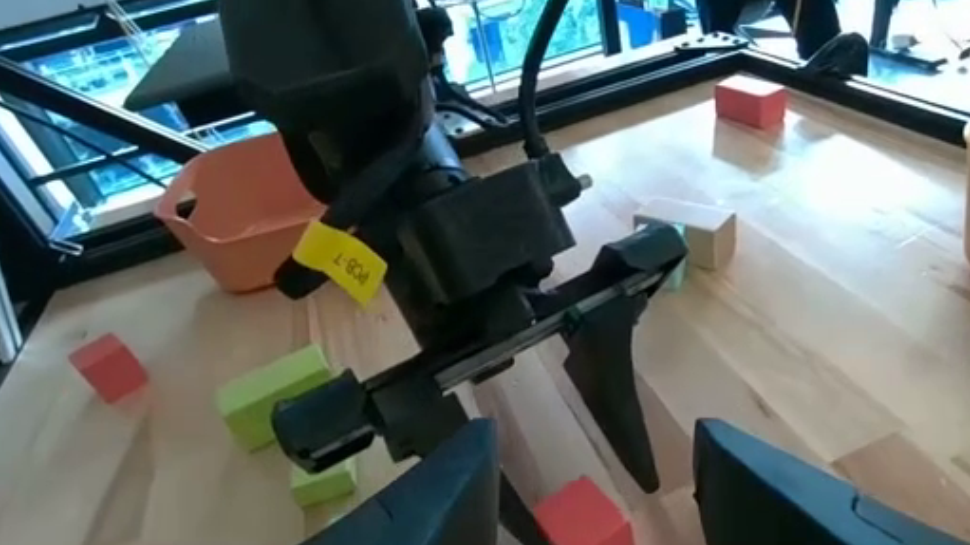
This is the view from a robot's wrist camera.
- What distance along the pointing axis separates the jaws from the light green bar block @ 278,382?
- Approx. 21.1 cm.
- To get my fingers lined up with the light green bar block @ 278,382, which way and how far do I move sideways?
- I'd say 15.7 cm left.
